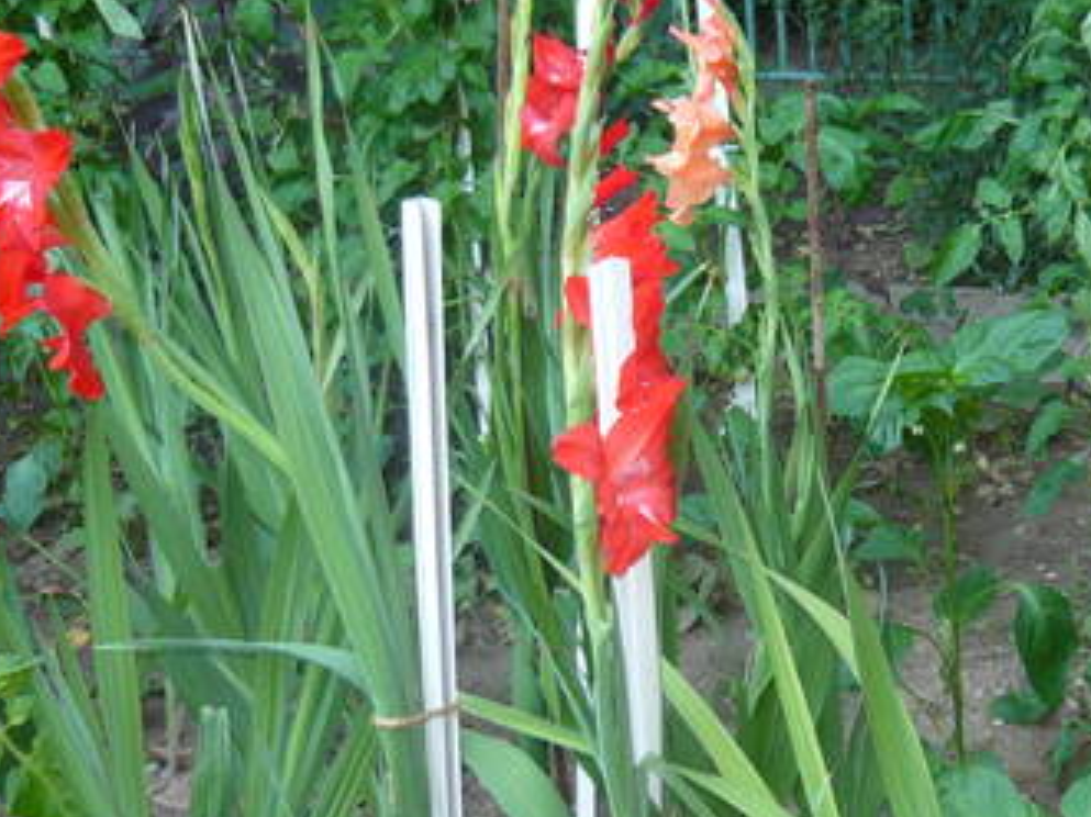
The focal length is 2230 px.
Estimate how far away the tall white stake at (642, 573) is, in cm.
142.9
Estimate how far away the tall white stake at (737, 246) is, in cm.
251.4
